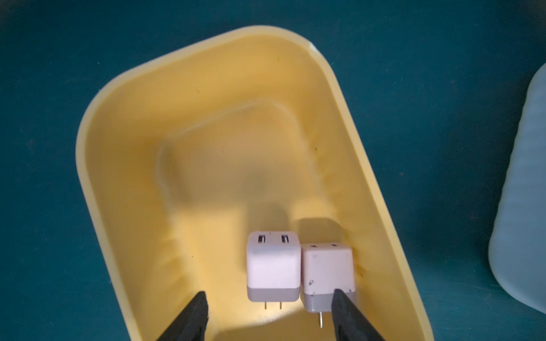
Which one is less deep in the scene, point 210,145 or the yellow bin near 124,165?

That would be the yellow bin near 124,165.

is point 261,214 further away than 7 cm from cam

yes

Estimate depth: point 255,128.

Its depth is about 17.5 cm.

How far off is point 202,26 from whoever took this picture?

Point 202,26 sits about 18.2 cm away.

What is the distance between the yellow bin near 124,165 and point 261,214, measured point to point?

It's about 11.0 cm.

